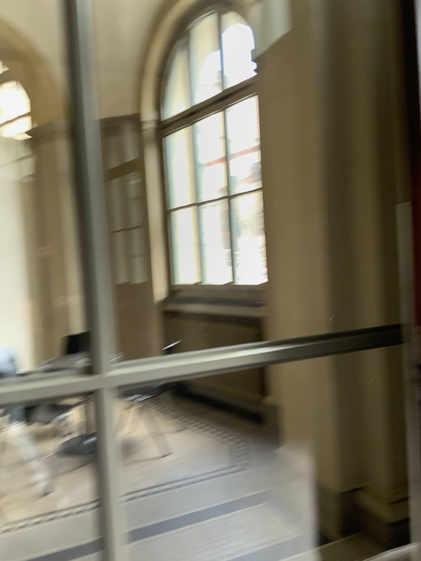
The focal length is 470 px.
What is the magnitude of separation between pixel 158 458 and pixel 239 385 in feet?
4.22

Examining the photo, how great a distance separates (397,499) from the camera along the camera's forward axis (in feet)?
7.72

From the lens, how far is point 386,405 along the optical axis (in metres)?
2.38

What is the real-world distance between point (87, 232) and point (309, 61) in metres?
1.76

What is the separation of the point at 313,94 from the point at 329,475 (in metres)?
2.06

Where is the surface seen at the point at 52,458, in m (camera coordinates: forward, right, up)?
(3.63, -1.24, -1.40)

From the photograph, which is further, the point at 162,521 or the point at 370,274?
the point at 162,521

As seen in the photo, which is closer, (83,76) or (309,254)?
(83,76)

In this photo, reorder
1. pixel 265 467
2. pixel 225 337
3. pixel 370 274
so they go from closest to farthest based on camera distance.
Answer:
pixel 370 274
pixel 265 467
pixel 225 337

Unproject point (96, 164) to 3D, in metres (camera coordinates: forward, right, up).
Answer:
(1.35, -0.33, 0.33)

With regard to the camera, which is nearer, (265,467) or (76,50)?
(76,50)

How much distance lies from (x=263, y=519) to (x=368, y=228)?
1.71m

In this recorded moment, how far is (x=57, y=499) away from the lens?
299 cm

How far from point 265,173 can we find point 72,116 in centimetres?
176

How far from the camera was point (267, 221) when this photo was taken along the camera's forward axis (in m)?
2.97

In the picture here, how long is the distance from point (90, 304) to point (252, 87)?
3.25 metres

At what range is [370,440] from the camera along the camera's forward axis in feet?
7.97

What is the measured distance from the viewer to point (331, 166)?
2461mm

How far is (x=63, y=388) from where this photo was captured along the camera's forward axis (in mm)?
1337

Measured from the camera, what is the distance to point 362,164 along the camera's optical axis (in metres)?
2.42

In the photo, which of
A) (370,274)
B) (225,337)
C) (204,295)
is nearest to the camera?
(370,274)

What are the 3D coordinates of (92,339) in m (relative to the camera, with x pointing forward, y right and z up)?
(1.41, -0.36, -0.18)

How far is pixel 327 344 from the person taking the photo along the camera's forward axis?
5.64ft
